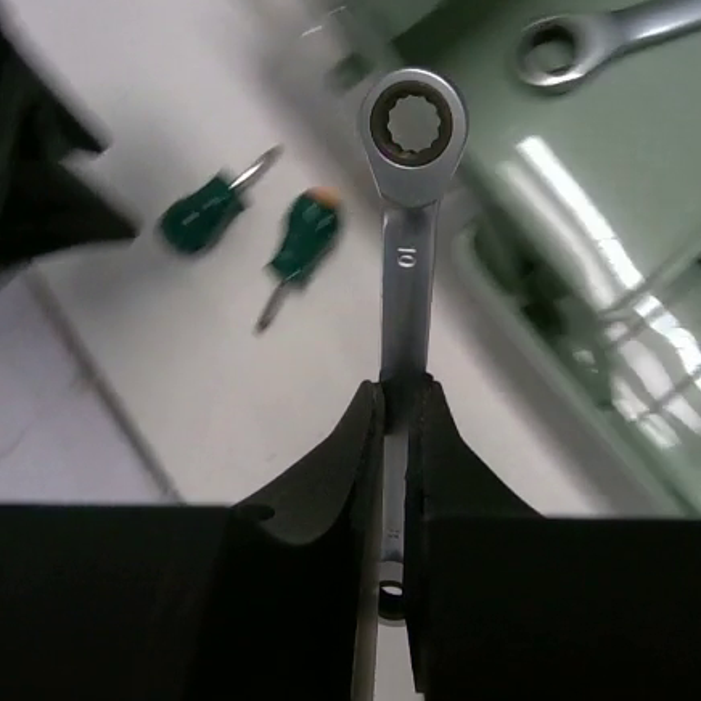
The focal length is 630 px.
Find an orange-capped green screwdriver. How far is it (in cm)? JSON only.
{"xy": [314, 219], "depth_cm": 38.7}
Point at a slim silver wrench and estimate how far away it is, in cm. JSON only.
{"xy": [410, 179], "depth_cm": 13.1}
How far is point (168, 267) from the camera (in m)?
0.43
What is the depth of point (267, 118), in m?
0.43
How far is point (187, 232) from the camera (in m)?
0.40
